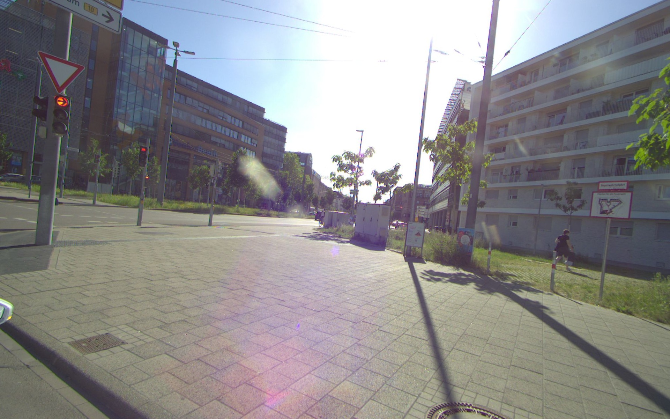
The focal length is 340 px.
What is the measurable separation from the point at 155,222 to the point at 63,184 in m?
51.6

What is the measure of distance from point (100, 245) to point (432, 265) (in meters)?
9.07

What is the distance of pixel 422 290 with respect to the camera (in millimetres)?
6811

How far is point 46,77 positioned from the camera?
23.9 ft

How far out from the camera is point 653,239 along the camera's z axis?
28.1 m

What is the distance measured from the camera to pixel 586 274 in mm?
14378

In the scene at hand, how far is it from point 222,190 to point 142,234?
67.6 meters

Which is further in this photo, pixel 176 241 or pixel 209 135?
pixel 209 135

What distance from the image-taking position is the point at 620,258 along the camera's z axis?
30096 millimetres

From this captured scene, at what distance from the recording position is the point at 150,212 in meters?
23.8

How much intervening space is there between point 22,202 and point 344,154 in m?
18.4

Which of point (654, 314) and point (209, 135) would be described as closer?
point (654, 314)

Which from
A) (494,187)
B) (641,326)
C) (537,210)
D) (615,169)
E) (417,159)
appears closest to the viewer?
(641,326)

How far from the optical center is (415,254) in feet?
43.2

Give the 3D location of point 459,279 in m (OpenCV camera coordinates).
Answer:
(3.12, 1.48, 8.74)

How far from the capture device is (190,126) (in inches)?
2975

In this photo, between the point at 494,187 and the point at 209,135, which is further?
the point at 209,135

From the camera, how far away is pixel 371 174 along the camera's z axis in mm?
33422

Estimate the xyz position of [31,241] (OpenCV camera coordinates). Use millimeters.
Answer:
(-7083, 510, 8011)

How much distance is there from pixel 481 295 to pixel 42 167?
215 ft

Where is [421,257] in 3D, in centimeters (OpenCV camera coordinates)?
(307, 134, 1250)

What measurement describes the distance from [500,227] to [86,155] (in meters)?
57.2

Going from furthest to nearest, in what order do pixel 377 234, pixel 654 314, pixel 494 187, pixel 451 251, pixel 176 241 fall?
1. pixel 494 187
2. pixel 377 234
3. pixel 451 251
4. pixel 176 241
5. pixel 654 314
